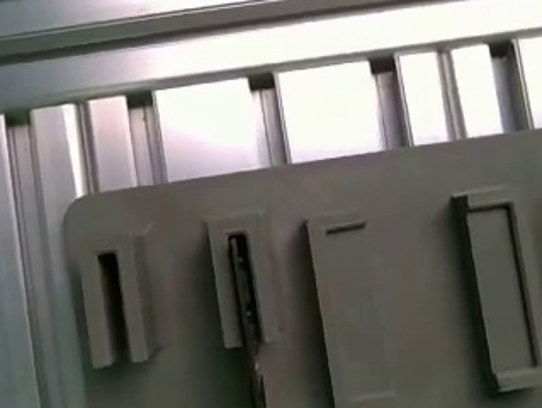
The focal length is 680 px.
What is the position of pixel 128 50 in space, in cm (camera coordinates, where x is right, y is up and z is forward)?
(-4.6, 5.0, 21.6)

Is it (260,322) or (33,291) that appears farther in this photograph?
(33,291)

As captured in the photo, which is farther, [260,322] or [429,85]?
[429,85]

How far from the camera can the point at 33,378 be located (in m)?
0.205

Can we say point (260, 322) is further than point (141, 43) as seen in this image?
No

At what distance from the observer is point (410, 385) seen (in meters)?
0.208

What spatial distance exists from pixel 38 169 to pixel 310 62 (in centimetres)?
9.4

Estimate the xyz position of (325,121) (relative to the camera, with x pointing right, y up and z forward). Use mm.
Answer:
(17, 26, 218)

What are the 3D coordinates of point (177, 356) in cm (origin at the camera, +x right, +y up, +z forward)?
(-2.9, -4.7, 20.5)

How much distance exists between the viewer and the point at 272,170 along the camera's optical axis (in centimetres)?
21.1

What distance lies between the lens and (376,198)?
0.211 m

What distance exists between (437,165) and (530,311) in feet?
0.169

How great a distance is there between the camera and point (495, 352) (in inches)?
7.91

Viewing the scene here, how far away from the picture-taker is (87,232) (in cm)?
20.6

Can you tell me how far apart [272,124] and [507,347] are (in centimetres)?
9.8

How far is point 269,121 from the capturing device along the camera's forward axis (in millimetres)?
219

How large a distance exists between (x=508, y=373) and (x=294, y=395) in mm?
63

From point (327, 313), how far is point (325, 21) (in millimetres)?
94

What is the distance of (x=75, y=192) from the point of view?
8.30 inches

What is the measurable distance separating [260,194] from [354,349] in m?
0.054

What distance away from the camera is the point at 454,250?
21.2cm
